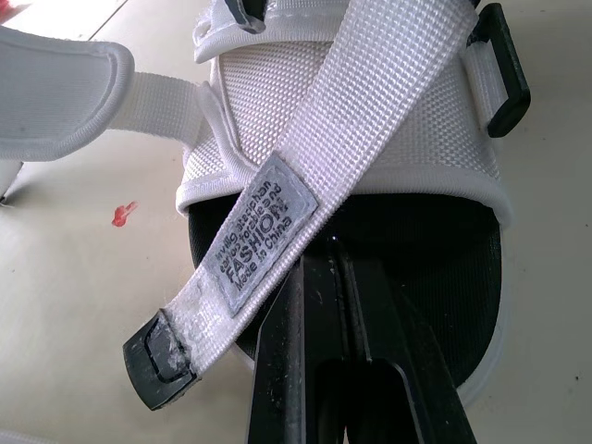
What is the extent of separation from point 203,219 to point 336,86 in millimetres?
58

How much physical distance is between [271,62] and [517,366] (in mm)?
106

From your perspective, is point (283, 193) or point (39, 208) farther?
point (39, 208)

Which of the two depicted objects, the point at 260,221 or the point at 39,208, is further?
the point at 39,208

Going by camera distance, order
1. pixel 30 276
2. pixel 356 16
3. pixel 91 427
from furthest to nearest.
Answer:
1. pixel 30 276
2. pixel 91 427
3. pixel 356 16

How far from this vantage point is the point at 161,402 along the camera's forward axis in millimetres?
96

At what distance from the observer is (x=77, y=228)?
0.169 metres

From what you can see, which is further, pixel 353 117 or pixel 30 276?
pixel 30 276

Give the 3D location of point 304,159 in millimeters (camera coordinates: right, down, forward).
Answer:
(2, -14, 84)

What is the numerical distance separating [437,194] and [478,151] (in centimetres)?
1.6

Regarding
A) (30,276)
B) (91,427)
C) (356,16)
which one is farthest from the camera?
(30,276)

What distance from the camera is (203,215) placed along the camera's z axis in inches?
4.45

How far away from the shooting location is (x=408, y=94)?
72mm

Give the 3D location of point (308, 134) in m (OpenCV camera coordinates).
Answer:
(0.003, -0.021, 0.086)

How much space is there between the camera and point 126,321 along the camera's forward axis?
132 mm

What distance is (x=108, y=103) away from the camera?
103mm

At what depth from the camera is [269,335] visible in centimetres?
6.3

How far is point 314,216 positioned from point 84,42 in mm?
87

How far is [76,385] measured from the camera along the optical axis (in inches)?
4.73

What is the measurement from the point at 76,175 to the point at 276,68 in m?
0.145

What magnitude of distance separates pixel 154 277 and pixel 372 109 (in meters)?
0.107

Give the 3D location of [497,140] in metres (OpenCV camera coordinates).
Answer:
(0.067, -0.027, 0.119)

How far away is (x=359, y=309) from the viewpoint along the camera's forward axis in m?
0.064
